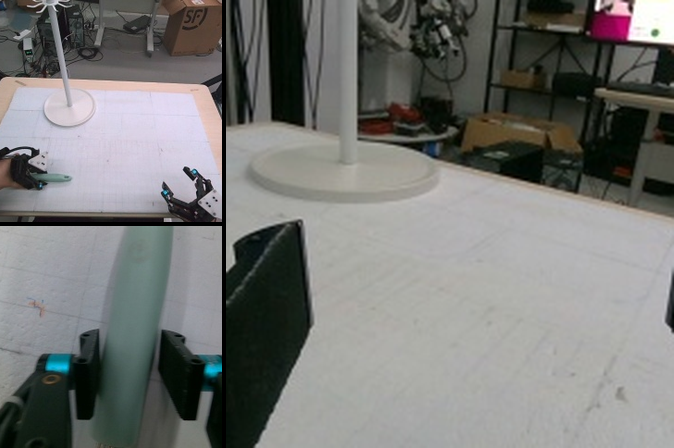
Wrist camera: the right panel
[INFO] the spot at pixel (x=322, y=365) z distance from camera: 9.8 in
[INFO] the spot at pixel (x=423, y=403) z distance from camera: 9.0 in
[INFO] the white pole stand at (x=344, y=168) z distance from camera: 21.2 in
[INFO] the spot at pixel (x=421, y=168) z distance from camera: 22.1 in
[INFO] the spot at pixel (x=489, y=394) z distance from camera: 9.5 in
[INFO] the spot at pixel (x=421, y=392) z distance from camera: 9.3 in
